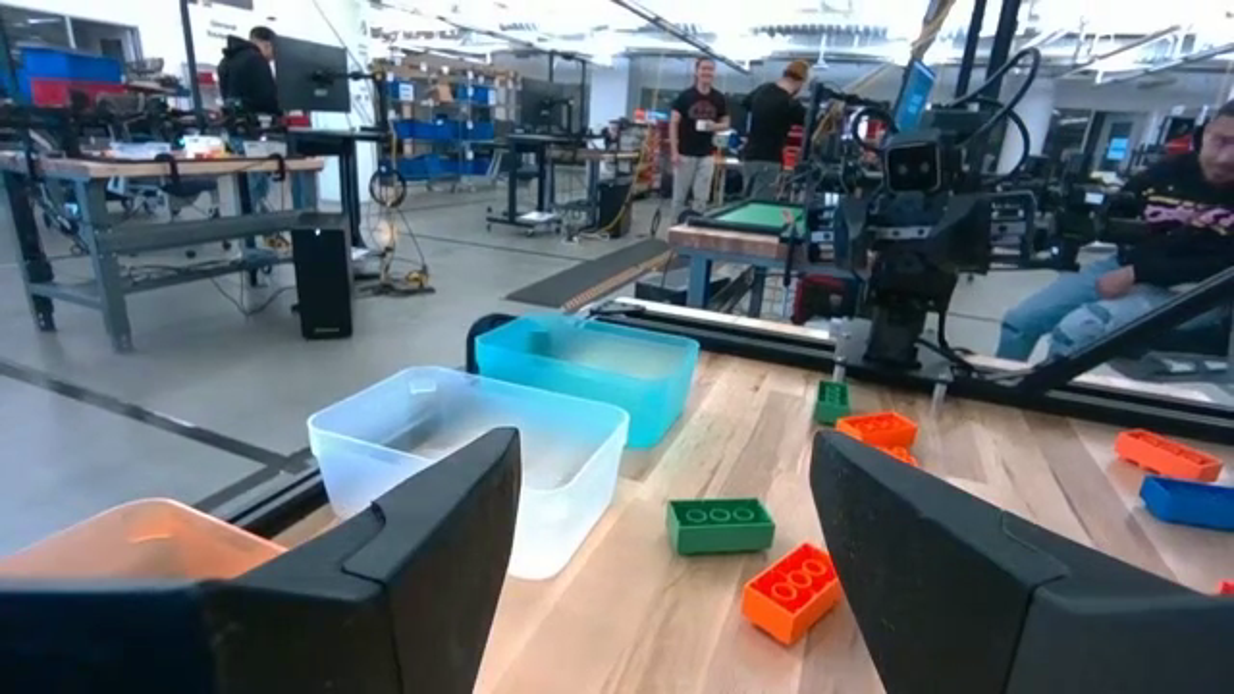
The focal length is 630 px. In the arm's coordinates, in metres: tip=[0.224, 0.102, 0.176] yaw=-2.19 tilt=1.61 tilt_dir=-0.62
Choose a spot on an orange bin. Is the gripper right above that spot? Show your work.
Orange bin: at (151, 538)
Spot straight below the gripper: below the image
Error right in the image ≈ -0.237 m
Error up in the image ≈ 0.163 m
Image right, in the arm's axes = (cos(yaw), sin(yaw)) = (cos(-2.19), sin(-2.19)) = (-0.580, -0.814)
Image up, in the arm's axes = (-sin(yaw), cos(yaw)) = (0.814, -0.580)
Move = error right · image right + error up · image up = -0.237 · (-0.580, -0.814) + 0.163 · (0.814, -0.580) = (0.270, 0.098) m
New position = tip + move = (0.224, 0.102) + (0.270, 0.098) = (0.494, 0.200) m
Length of the move = √(0.270² + 0.098²) = 0.287 m
Lined up (within 0.02 m)? 0.287 ≥ 0.02, so no
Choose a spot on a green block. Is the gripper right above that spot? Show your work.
Green block: at (718, 527)
Spot straight below the gripper: below the image
Error right in the image ≈ 0.058 m
Error up in the image ≈ 0.242 m
Image right, in the arm's axes = (cos(yaw), sin(yaw)) = (cos(-2.19), sin(-2.19)) = (-0.580, -0.814)
Image up, in the arm's axes = (-sin(yaw), cos(yaw)) = (0.814, -0.580)
Move = error right · image right + error up · image up = 0.058 · (-0.580, -0.814) + 0.242 · (0.814, -0.580) = (0.163, -0.188) m
New position = tip + move = (0.224, 0.102) + (0.163, -0.188) = (0.387, -0.086) m
Length of the move = √(0.163² + (-0.188)²) = 0.249 m
Lined up (within 0.02 m)? 0.249 ≥ 0.02, so no
